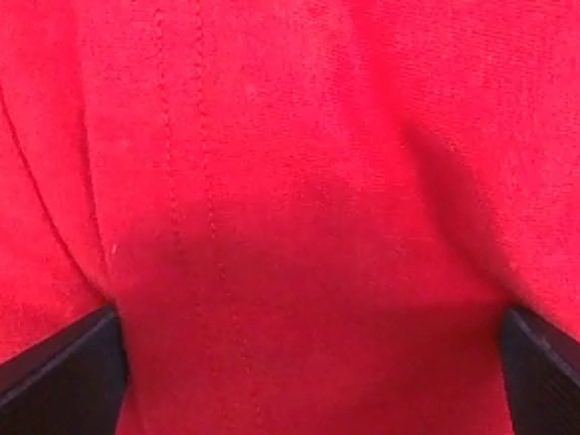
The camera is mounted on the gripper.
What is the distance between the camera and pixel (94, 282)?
~14.2 cm.

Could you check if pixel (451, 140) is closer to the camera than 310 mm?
Yes.

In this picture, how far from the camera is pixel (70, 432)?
~12.0 cm.

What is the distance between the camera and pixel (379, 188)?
~13.2 cm.

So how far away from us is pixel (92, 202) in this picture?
~13.8 cm.

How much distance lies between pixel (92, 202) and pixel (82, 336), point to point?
~2.4 cm.

